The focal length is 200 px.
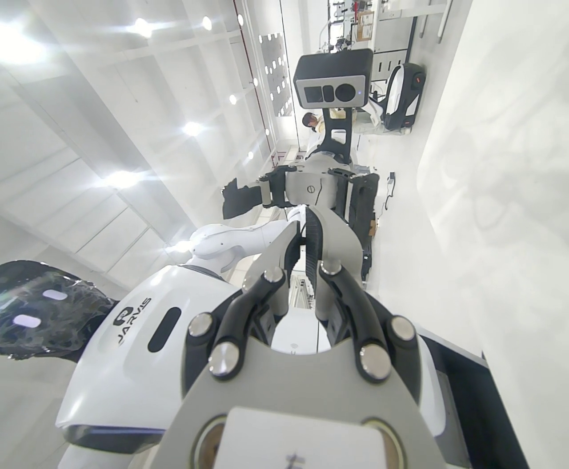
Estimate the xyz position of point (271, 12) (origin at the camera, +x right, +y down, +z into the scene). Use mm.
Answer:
(-792, -5529, 5294)

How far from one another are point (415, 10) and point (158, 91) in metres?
4.315

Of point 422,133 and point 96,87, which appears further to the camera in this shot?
point 96,87

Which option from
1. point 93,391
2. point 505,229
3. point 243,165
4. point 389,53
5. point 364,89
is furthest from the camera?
point 243,165

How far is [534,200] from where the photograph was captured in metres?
0.194

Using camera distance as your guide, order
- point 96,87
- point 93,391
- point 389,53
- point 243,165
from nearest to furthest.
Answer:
1. point 93,391
2. point 389,53
3. point 96,87
4. point 243,165

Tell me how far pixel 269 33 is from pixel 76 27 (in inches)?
174.31

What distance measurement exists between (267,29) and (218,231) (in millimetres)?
7340

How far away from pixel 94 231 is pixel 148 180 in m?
1.214

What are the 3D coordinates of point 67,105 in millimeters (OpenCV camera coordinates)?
(-3411, -1671, 2873)

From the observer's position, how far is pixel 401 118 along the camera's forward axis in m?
2.519

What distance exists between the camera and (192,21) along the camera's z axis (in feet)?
13.946

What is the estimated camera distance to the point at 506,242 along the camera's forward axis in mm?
225

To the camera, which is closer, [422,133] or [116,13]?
[422,133]

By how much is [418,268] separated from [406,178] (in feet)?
4.139

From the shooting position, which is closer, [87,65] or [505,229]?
[505,229]

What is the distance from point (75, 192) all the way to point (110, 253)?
111.5cm

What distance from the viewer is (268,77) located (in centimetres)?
622.3

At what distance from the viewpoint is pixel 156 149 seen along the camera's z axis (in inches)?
152.68

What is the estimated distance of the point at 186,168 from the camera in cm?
447.0

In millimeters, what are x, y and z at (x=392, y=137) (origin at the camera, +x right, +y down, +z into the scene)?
(1609, -1446, 3493)

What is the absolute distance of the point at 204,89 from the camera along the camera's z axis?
4.659 m

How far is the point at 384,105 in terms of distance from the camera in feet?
8.638
